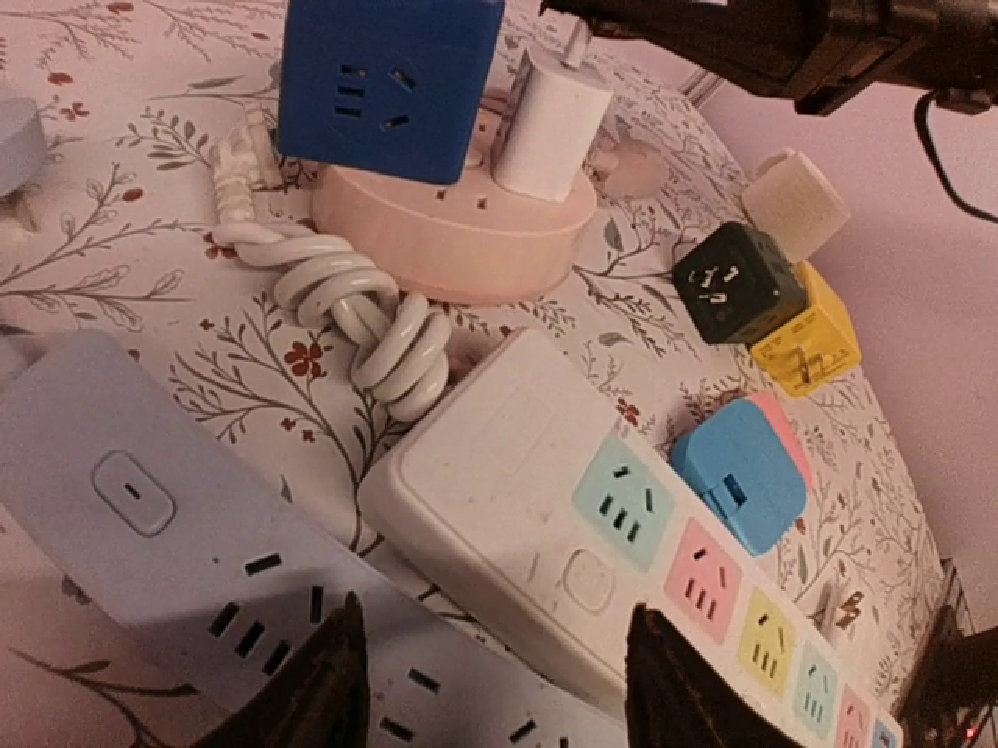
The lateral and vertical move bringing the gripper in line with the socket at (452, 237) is 1.3 cm left and 5.5 cm up.
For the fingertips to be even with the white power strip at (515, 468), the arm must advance 5.1 cm.
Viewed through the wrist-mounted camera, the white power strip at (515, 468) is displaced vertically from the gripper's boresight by 0.3 cm up.
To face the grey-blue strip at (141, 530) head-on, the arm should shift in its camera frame up.
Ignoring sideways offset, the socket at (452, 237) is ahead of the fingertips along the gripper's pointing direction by 9.5 cm.
